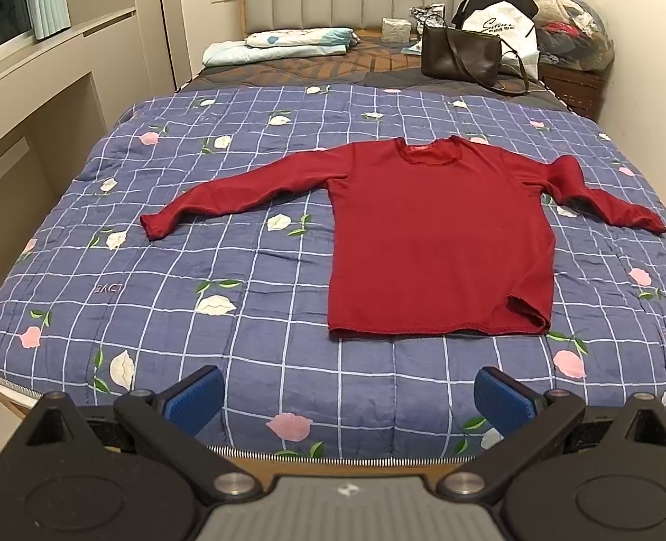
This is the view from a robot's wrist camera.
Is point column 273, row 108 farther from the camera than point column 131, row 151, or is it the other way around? Point column 273, row 108.
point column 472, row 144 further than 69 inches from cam Nope.
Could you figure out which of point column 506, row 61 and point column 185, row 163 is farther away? Point column 506, row 61.
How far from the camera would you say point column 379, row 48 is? 65.1 inches.
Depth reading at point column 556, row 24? 61.5 inches.
